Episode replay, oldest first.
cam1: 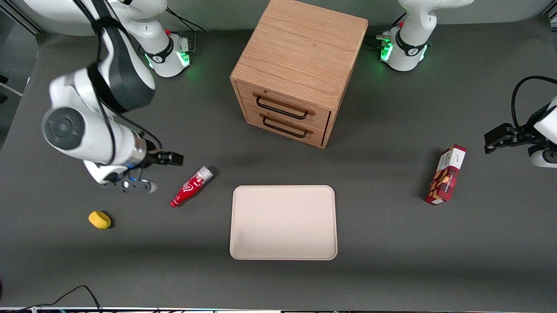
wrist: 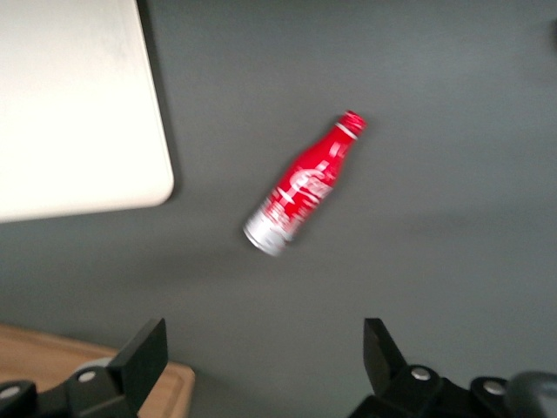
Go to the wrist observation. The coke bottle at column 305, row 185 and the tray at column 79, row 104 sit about 11.2 in from each other.
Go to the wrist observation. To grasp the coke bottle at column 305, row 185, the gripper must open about 2.1 in.
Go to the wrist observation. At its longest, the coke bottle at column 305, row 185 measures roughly 7.4 in.
